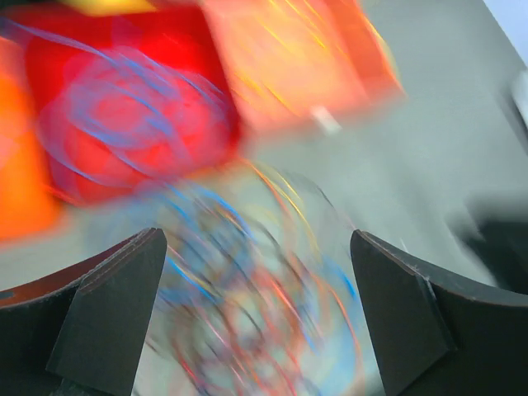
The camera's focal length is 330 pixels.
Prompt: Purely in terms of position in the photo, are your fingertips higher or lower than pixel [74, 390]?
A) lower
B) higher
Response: B)

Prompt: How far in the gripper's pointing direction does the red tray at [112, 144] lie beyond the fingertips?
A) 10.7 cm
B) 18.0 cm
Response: B)

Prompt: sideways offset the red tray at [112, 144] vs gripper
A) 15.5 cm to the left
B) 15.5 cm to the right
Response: A)

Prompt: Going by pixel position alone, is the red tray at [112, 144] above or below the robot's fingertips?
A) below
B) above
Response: B)

